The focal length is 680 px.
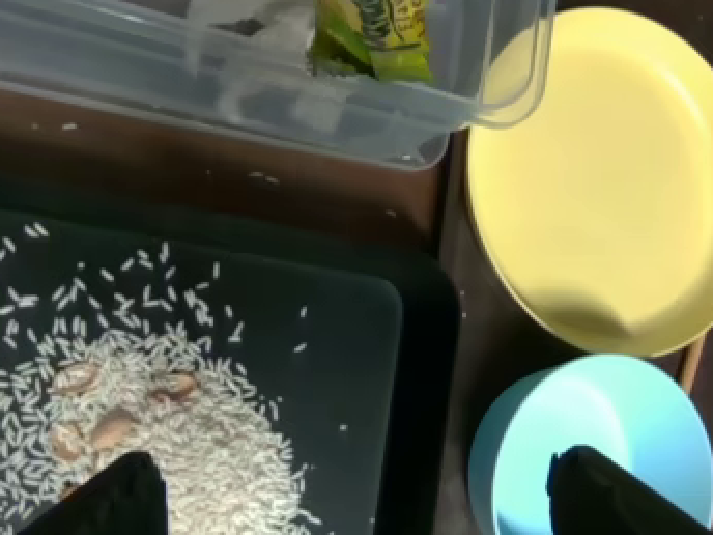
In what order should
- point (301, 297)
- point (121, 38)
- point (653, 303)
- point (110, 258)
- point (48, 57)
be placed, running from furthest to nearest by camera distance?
point (653, 303), point (301, 297), point (110, 258), point (48, 57), point (121, 38)

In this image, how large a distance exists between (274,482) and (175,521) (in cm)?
4.4

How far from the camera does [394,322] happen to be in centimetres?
32.5

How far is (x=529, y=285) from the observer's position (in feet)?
1.133

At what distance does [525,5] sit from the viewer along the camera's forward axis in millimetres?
255

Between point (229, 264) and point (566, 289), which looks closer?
point (229, 264)

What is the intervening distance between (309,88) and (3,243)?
0.464ft

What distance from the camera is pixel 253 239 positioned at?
295 mm

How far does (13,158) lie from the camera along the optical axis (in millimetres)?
277

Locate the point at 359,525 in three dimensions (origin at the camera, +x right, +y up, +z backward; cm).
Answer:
(0.1, -11.9, -31.3)

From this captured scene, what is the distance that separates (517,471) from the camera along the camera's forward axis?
334 mm

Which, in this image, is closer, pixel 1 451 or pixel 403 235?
pixel 1 451

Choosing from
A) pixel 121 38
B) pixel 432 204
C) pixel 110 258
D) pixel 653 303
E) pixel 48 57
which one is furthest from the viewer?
pixel 653 303

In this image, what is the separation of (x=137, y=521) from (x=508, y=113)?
0.628 ft

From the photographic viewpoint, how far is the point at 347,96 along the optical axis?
8.66 inches

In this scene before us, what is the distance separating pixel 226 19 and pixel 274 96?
4.3 centimetres

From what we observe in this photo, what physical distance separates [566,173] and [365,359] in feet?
0.486

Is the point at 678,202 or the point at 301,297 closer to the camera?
the point at 301,297

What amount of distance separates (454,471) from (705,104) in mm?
248

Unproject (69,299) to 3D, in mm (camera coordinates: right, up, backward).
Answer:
(-119, -13, -278)

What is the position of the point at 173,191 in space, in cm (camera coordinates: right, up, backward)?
(-8.1, 3.4, -29.7)

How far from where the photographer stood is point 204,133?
0.303 metres

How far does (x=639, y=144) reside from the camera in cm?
37.5
